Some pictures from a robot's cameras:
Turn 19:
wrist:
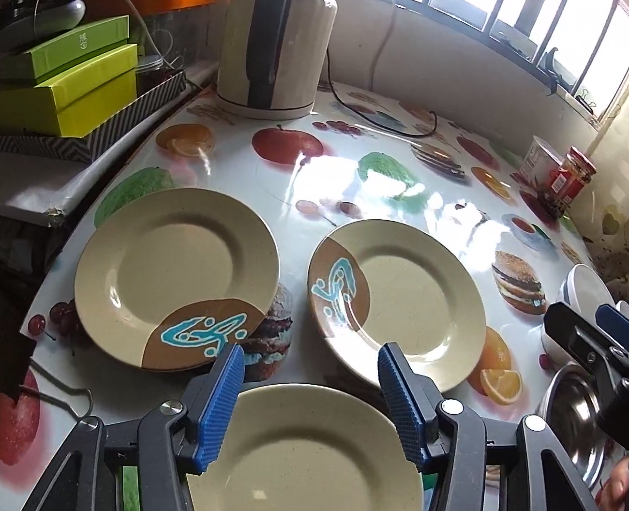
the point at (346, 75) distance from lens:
539 millimetres
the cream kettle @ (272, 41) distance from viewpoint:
234 millimetres
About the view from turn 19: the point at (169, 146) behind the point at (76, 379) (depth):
153 millimetres
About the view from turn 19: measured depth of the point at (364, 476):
140 millimetres
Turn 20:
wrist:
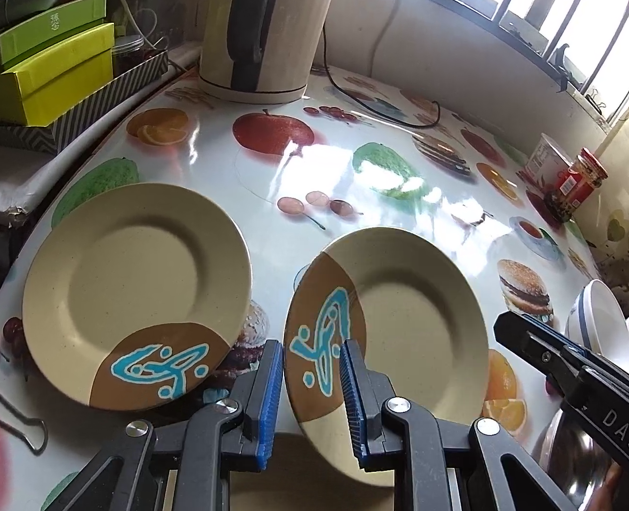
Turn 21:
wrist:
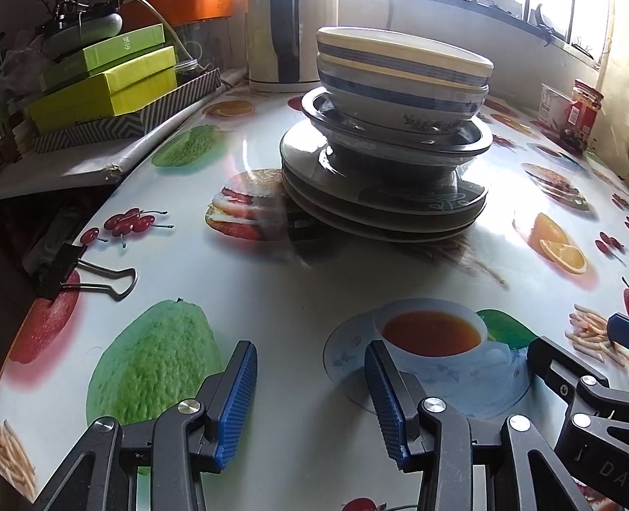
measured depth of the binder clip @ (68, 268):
161 millimetres
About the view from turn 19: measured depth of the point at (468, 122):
567 millimetres
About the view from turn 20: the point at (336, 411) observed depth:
114 millimetres
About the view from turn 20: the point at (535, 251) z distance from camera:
305 millimetres
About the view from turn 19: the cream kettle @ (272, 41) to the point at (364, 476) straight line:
361 millimetres
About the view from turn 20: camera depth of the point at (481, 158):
410 millimetres
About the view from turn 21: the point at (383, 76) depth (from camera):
126 millimetres
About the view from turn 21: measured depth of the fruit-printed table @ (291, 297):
150 millimetres
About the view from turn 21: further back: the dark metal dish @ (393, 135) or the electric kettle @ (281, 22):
the electric kettle
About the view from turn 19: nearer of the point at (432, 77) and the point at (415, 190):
the point at (415, 190)
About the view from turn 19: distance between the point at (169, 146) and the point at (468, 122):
612 millimetres
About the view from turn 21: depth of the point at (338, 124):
153 millimetres
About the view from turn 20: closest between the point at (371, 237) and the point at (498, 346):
the point at (371, 237)
